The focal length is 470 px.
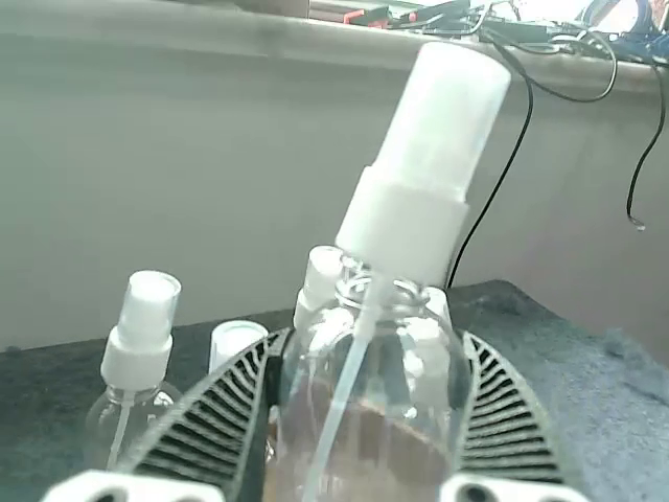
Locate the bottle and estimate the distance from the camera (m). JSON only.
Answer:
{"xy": [141, 325], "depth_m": 0.171}

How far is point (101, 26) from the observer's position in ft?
1.034

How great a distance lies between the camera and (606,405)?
1.189 ft

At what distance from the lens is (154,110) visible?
1.205 ft

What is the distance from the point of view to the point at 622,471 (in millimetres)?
298

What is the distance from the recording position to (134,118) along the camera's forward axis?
364mm

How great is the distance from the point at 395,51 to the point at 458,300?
0.881 ft

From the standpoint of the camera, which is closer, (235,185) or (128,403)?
(128,403)

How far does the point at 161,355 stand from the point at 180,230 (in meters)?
0.249

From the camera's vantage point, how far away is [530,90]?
17.79 inches

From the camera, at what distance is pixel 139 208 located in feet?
1.275

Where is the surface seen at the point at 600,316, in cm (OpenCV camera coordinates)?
(37.7, 9.6, 70.3)

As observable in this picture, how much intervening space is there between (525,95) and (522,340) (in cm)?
25.7

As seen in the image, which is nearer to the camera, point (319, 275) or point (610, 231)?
point (319, 275)

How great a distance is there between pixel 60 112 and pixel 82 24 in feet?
0.222

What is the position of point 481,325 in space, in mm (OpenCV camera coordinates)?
(135, 74, 473)

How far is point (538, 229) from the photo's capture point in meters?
0.588

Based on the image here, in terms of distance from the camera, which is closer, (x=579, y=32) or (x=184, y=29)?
(x=184, y=29)
